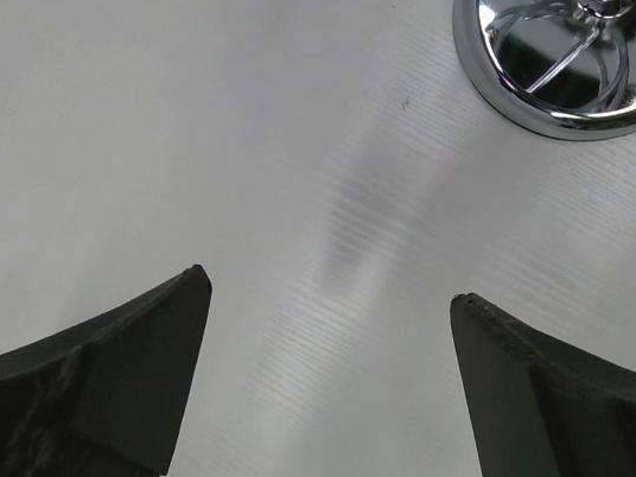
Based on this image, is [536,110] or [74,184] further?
[74,184]

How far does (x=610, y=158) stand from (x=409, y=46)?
131 millimetres

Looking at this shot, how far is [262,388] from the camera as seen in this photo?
0.300m

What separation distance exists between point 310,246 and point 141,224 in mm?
112

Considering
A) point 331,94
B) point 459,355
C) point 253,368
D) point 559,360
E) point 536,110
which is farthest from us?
point 253,368

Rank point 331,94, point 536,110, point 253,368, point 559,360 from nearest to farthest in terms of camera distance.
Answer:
point 559,360, point 536,110, point 331,94, point 253,368

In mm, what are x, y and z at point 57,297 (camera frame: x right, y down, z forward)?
(-177, 40, 323)

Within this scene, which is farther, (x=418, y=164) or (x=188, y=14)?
(x=188, y=14)

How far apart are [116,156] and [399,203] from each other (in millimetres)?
185

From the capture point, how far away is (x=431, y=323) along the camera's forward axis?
277 mm

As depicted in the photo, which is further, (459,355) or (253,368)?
(253,368)

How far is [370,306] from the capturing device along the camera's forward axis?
283 millimetres

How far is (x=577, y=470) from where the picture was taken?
0.224ft

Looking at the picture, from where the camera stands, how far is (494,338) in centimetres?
10.5

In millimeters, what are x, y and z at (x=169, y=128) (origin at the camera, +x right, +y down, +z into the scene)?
(-94, -69, 300)

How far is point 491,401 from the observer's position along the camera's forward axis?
10.8 cm

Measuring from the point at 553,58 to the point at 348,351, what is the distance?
0.669ft

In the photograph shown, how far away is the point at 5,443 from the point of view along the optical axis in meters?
0.064

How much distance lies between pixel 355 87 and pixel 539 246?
0.143 meters

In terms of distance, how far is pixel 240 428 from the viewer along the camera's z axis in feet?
1.000

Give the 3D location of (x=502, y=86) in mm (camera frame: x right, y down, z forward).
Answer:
(101, -84, 249)

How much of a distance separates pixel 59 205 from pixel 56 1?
13.1 cm

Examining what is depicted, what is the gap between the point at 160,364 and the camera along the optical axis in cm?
11.7
